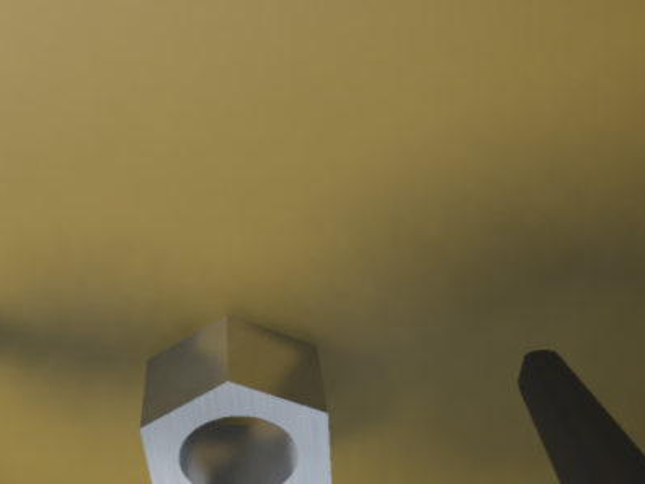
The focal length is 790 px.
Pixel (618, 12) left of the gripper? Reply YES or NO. NO
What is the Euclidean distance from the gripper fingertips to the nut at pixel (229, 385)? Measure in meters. 0.005m
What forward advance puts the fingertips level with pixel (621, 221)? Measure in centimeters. 0.9cm
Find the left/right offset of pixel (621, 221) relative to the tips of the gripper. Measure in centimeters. 5.5cm right
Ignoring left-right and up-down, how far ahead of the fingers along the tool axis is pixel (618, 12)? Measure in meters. 0.008m
